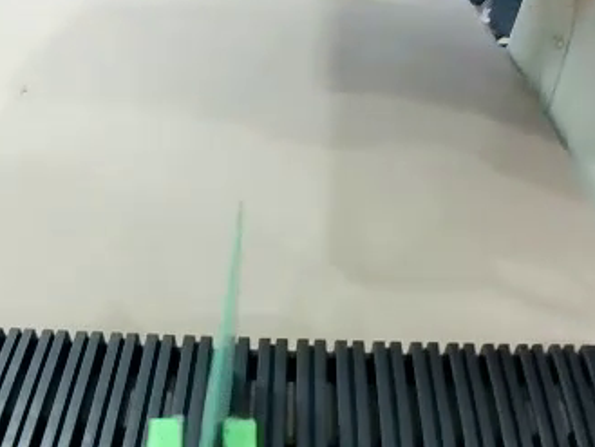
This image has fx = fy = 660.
Operator: Give me the depth of the surface at x=378, y=261. Use millimeters.
Robot: 336 millimeters
Operator: From where this photo was taken, how far away is the surface at x=539, y=104? Use millimeters.
Robot: 479 millimeters
Operator: Depth of the surface at x=160, y=342 from the viewer? Use millimeters.
Robot: 265 millimeters
Operator: Are the camera and the surface at x=299, y=96 separated by more than 300 millimeters? Reply YES or NO.
Robot: YES
Operator: Which is the more faraway one, the surface at x=6, y=301 or the surface at x=516, y=216?
Robot: the surface at x=516, y=216
Operator: Please report the distance between the lens and the surface at x=136, y=69. Use millimeters.
Robot: 517 millimeters
